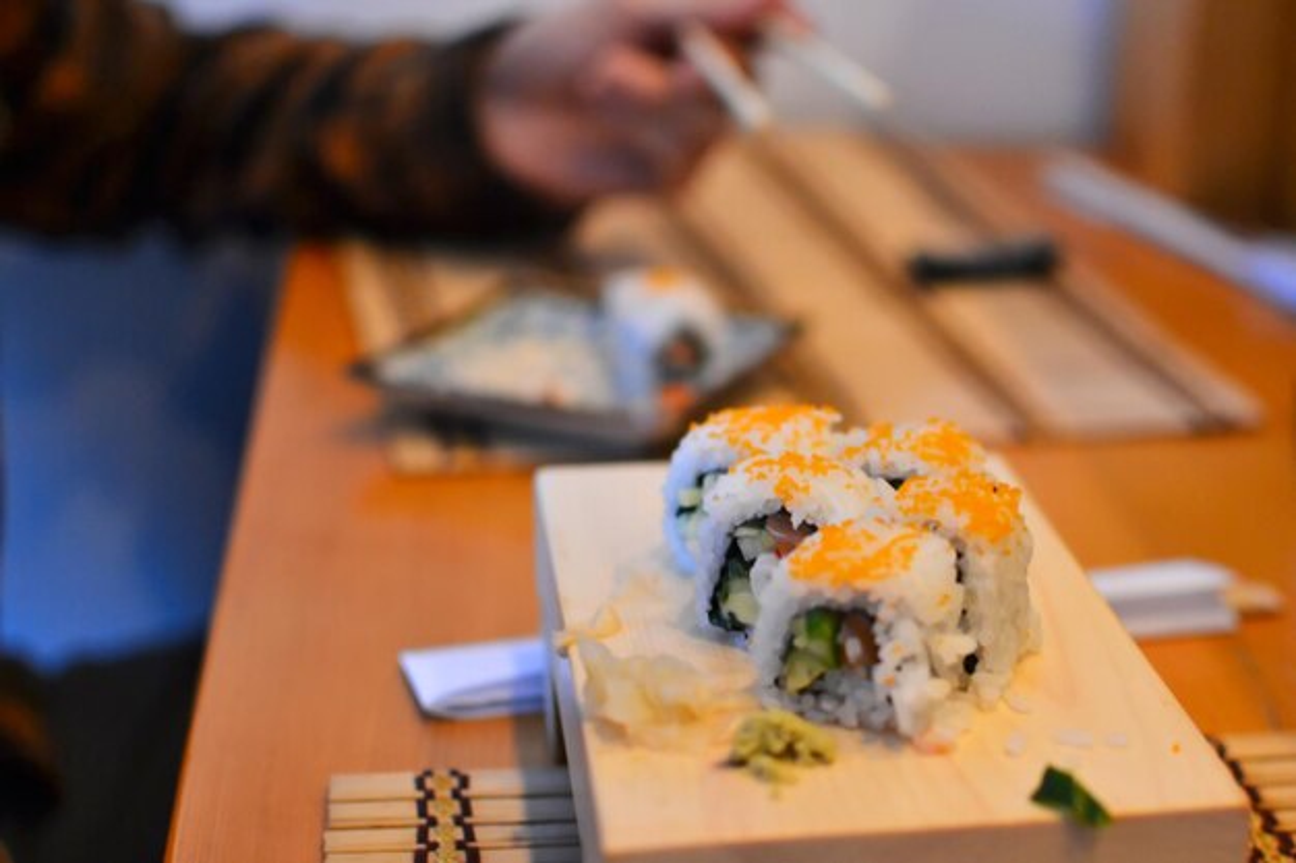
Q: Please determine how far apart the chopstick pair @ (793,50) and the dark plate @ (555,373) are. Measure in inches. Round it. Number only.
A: 8
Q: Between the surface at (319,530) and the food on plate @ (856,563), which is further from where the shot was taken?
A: surface at (319,530)
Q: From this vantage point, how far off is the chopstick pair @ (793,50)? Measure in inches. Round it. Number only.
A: 40
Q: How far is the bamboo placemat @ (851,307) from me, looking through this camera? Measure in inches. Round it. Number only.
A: 39
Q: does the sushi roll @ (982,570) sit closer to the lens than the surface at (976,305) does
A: yes
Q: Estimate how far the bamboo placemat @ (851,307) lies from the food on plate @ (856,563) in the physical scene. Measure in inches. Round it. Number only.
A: 16
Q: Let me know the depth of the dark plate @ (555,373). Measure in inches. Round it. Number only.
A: 35
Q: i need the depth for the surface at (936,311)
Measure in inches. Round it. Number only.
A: 39
